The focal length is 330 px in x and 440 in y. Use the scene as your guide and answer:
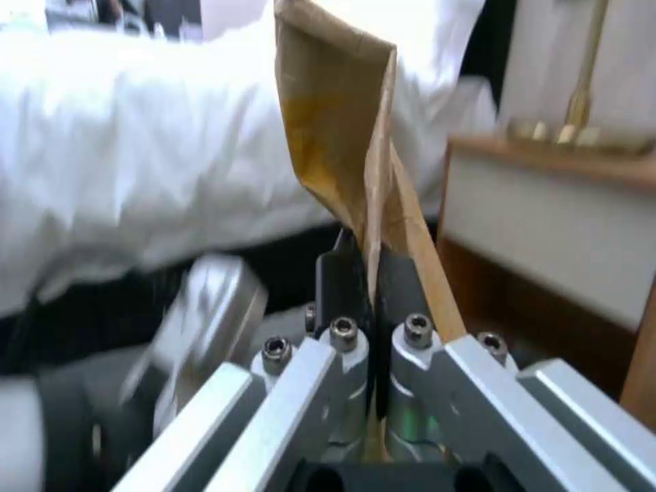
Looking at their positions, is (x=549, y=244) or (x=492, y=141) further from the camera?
(x=492, y=141)

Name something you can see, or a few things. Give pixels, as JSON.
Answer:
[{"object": "tan scrap", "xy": [342, 136]}]

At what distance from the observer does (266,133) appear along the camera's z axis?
543 mm

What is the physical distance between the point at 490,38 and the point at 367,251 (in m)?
0.980

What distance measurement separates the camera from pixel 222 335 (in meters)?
0.157

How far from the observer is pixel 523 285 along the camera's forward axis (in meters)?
0.909

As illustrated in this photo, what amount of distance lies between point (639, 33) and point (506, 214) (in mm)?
435

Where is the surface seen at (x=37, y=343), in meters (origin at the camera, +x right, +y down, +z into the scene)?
(-0.427, 0.105, 0.483)

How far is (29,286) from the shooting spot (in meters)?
0.430

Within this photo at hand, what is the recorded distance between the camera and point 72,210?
1.388 ft

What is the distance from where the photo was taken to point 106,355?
53.7 centimetres

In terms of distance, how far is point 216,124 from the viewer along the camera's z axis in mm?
505

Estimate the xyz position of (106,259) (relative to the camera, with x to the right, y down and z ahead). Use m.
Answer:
(-0.315, 0.013, 0.468)

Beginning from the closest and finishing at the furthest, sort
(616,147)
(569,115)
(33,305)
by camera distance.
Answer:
(33,305), (616,147), (569,115)

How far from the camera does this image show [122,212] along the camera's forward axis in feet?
1.492

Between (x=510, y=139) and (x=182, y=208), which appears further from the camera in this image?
(x=510, y=139)

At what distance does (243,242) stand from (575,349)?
775 millimetres

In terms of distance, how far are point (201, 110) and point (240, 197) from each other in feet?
0.373
